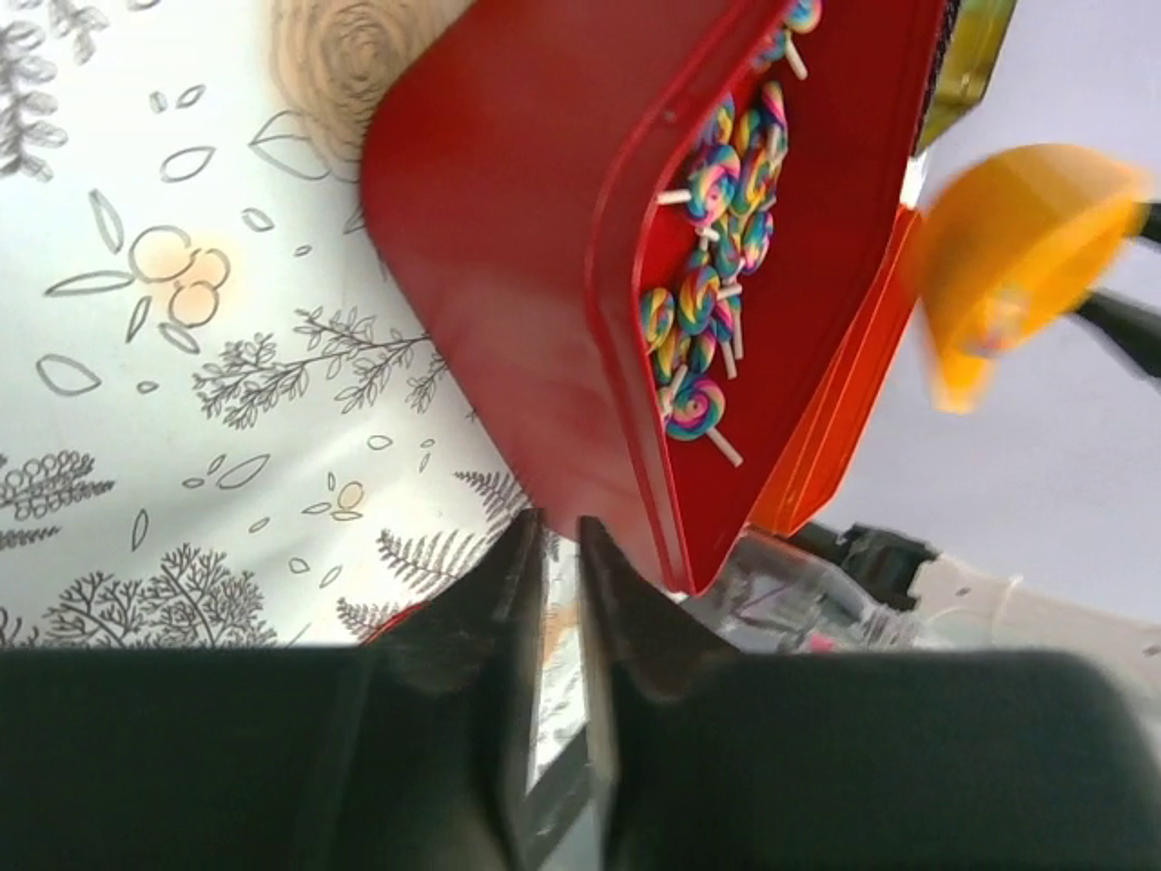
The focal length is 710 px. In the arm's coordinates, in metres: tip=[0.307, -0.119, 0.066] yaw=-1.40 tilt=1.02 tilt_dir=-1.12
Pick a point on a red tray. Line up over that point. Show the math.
Red tray: pixel (526, 146)
Spot straight below the gripper: (386, 448)
Offset right in the image: about 0.008 m
Offset up in the image: about 0.074 m
Image right, in the arm's axes = (cos(yaw), sin(yaw)) = (cos(-1.40), sin(-1.40)) = (0.170, -0.985)
Image up, in the arm's axes = (-sin(yaw), cos(yaw)) = (0.985, 0.170)
Move = offset right * image right + offset up * image up = 0.008 * (0.170, -0.985) + 0.074 * (0.985, 0.170) = (0.074, 0.005) m
Target = tip + move = (0.307, -0.119) + (0.074, 0.005) = (0.381, -0.114) m
Distance to move = sqrt(0.074^2 + 0.005^2) = 0.074 m
Lined up before moving (within 0.02 m)? 0.074 >= 0.02, so no
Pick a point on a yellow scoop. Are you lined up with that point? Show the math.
Yellow scoop: pixel (1013, 244)
Spot straight below the gripper: (386, 448)
Offset right in the image: about 0.119 m
Offset up in the image: about 0.037 m
Image right, in the arm's axes = (cos(yaw), sin(yaw)) = (cos(-1.40), sin(-1.40)) = (0.170, -0.985)
Image up, in the arm's axes = (-sin(yaw), cos(yaw)) = (0.985, 0.170)
Move = offset right * image right + offset up * image up = 0.119 * (0.170, -0.985) + 0.037 * (0.985, 0.170) = (0.057, -0.111) m
Target = tip + move = (0.307, -0.119) + (0.057, -0.111) = (0.364, -0.230) m
Distance to move = sqrt(0.057^2 + (-0.111)^2) = 0.125 m
Lined up (within 0.02 m)? 0.125 >= 0.02, so no
